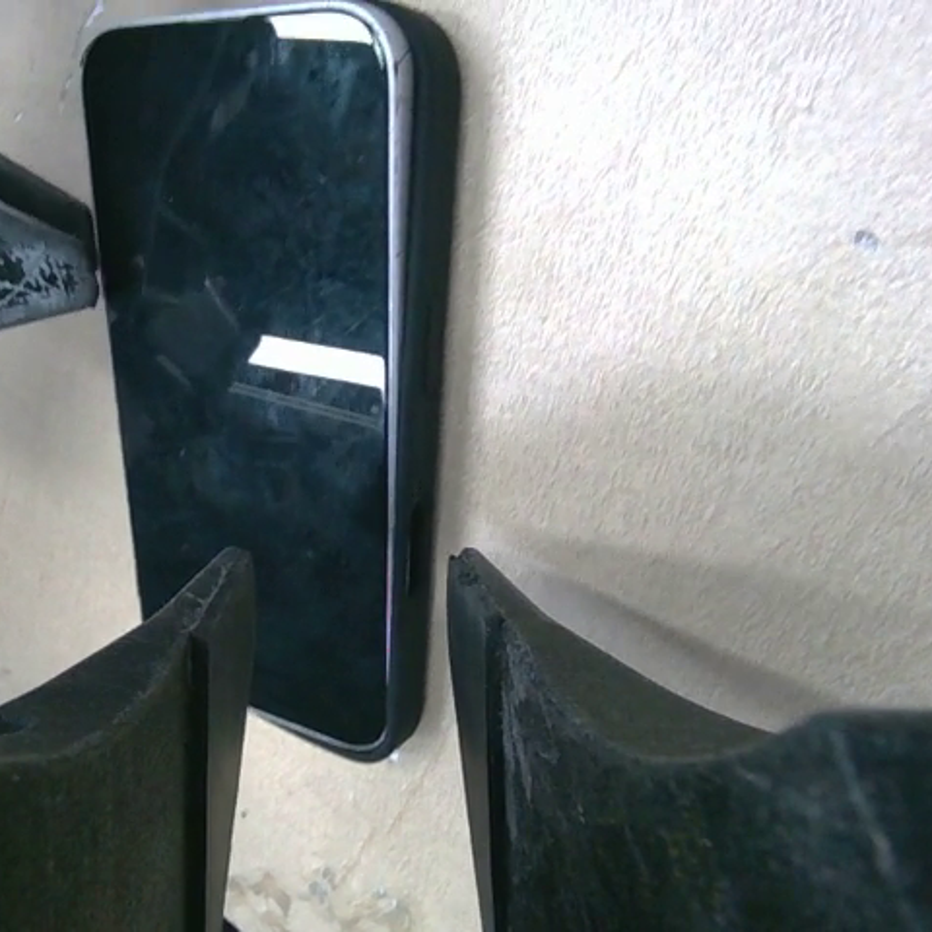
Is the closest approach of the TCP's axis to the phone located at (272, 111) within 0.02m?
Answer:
no
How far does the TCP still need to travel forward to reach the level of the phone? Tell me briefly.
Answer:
About 0.065m along the axis.
